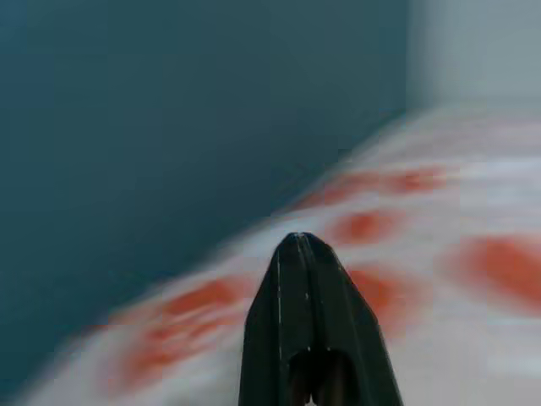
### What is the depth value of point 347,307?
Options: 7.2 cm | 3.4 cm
7.2 cm

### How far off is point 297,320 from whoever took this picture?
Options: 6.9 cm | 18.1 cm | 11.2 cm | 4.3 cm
6.9 cm

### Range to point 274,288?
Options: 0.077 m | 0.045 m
0.077 m

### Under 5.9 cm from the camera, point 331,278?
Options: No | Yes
No

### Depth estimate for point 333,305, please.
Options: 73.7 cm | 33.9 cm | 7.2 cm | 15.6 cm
7.2 cm

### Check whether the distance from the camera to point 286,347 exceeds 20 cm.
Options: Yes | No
No

